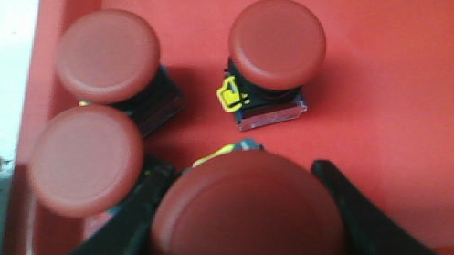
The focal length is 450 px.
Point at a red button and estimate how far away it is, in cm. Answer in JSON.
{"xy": [276, 39], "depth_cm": 17.5}
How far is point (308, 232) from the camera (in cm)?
8.0
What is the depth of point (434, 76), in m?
0.25
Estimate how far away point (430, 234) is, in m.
0.22
